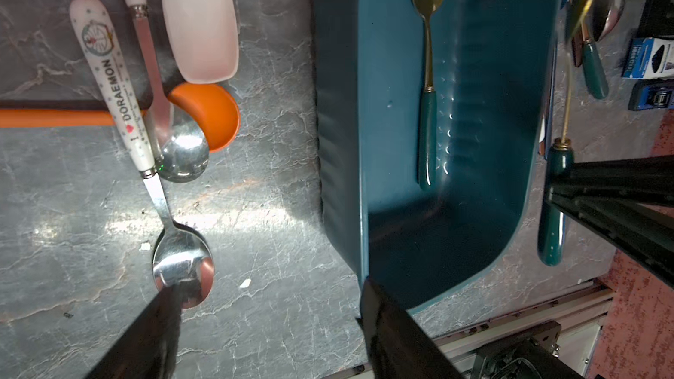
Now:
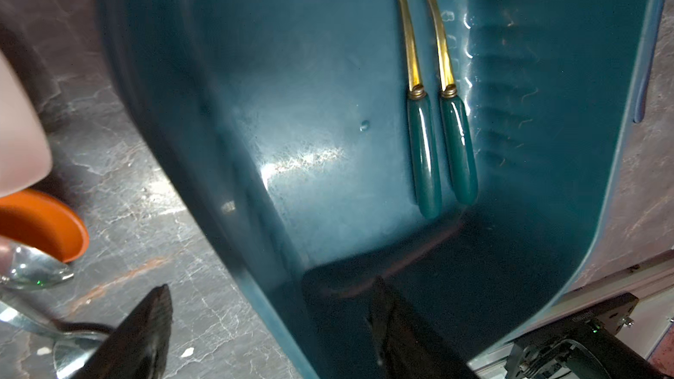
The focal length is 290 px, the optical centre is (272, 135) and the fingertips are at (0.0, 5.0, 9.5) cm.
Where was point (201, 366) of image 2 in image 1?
[250, 303]
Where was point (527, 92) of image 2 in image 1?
[482, 111]
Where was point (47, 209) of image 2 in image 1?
[220, 102]
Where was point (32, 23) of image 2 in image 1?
out of view
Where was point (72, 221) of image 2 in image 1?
[236, 116]
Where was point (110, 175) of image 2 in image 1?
[246, 100]
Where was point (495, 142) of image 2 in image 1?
[461, 147]
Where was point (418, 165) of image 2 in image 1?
[423, 143]
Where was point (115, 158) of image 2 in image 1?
[253, 88]
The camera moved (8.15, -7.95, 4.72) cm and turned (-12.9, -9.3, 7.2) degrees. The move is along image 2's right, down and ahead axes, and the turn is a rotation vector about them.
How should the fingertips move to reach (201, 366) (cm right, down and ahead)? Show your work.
In image 1: (250, 303)
Lens distortion: small
Without the rotation = (250, 303) rotated by (12.9, 9.3, -7.2) degrees = (313, 224)
Shift in y = 224 − 366 = -142 px
Pixels from centre = 224 − 135 = 89 px
Depth = (focal length × move down − pixels from centre × move ahead) ÷ shift = (290 × (-7.95) − 89 × 4.72) ÷ (-142) = (-2305.5 − 420.08) ÷ (-142) = -2725.58 ÷ (-142) = 19.2 cm
Right of the camera ≈ -4.7 cm
Down from the camera ≈ 14.4 cm
Offset = (right, down, depth) − fingertips = (-4.7, 14.4, 19.2) − (0.0, 5.0, 9.5) = (-4.7, 9.4, 9.7) cm
If I closed now, would that point be between the fingertips? no
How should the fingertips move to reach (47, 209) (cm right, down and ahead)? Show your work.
In image 1: (220, 102)
Lens distortion: small
Without the rotation = (220, 102) rotated by (12.9, 9.3, -7.2) degrees = (258, 38)
Shift in x = 258 − 47 = 211 px
Pixels from centre = 258 − 272 = -14 px
Depth = (focal length × move right − pixels from centre × move ahead) ÷ shift = (290 × 8.15 − (-14) × 4.72) ÷ 211 = (2363.5 − (-66.08)) ÷ 211 = 2429.58 ÷ 211 = 11.5 cm
Right of the camera ≈ -9.0 cm
Down from the camera ≈ 2.7 cm
Offset = (right, down, depth) − fingertips = (-9.0, 2.7, 11.5) − (0.0, 5.0, 9.5) = (-9.0, -2.3, 2.0) cm
If I closed now, would that point be between the fingertips? no
